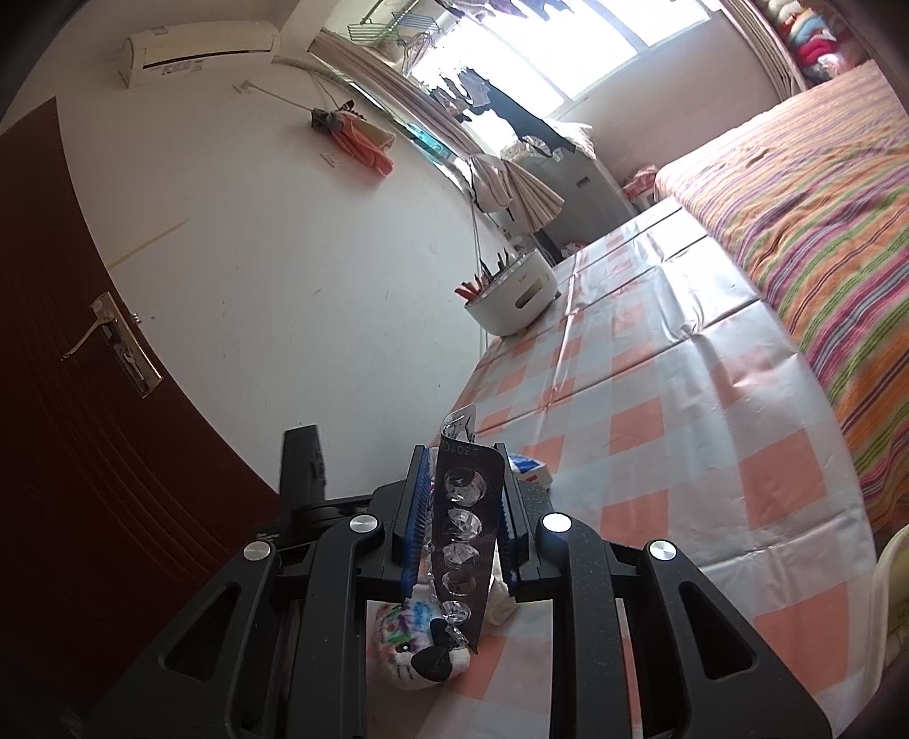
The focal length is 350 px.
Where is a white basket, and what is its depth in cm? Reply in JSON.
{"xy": [518, 293], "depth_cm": 71.1}
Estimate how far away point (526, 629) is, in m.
0.196
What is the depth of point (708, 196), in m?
0.554
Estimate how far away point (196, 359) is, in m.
0.569
